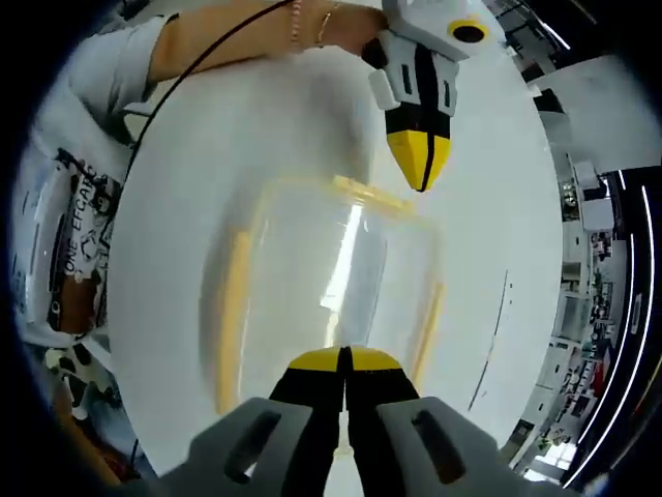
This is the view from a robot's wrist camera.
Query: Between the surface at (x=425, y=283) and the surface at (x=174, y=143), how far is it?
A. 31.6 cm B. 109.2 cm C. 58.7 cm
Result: A. 31.6 cm
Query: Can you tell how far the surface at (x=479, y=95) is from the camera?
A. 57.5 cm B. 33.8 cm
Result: B. 33.8 cm
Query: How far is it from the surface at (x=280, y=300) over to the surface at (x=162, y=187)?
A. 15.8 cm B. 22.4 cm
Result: A. 15.8 cm
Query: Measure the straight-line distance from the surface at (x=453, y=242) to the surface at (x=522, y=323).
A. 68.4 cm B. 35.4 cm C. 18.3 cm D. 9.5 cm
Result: B. 35.4 cm
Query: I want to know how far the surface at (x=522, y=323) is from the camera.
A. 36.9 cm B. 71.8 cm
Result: A. 36.9 cm
